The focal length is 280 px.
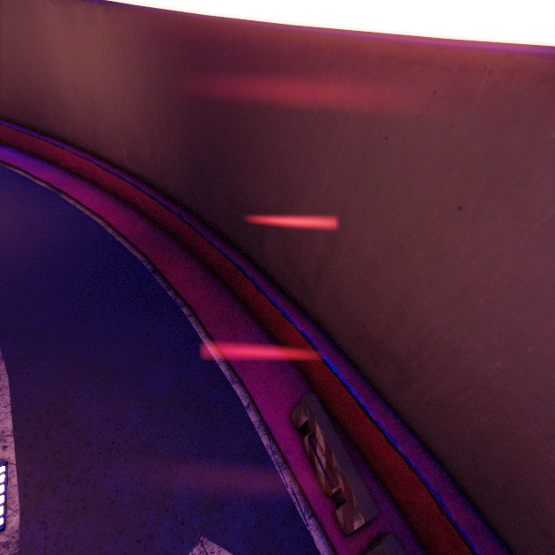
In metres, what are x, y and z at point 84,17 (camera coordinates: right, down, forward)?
(-7.79, -10.50, 11.42)

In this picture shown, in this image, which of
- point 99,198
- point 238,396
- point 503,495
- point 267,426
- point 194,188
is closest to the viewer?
point 503,495

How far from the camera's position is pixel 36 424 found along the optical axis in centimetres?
617

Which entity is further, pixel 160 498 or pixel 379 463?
pixel 379 463

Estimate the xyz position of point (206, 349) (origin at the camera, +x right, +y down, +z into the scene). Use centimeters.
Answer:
(-212, 215, 846)

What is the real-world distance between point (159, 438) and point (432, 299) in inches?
255

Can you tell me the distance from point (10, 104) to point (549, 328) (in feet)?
83.6

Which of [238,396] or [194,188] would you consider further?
[194,188]

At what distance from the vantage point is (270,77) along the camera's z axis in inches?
275

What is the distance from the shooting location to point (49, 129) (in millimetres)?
16210

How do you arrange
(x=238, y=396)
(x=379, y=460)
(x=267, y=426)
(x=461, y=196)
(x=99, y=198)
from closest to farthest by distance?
1. (x=461, y=196)
2. (x=379, y=460)
3. (x=267, y=426)
4. (x=238, y=396)
5. (x=99, y=198)

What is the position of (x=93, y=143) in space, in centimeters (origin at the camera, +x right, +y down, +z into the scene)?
(-967, -707, 1491)

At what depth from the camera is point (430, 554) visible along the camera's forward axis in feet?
17.7

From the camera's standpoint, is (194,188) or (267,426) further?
(194,188)

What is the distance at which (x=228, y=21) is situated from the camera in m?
7.29

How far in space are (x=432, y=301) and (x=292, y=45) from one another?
20.1 feet

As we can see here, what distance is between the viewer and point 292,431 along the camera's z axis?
6853 millimetres

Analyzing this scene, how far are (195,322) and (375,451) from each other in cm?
616

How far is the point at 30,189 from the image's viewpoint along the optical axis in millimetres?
14104

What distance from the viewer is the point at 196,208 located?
11.7m

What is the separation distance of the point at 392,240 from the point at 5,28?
21240 millimetres

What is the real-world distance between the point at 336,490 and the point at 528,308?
4.78 meters

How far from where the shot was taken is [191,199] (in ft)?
38.4
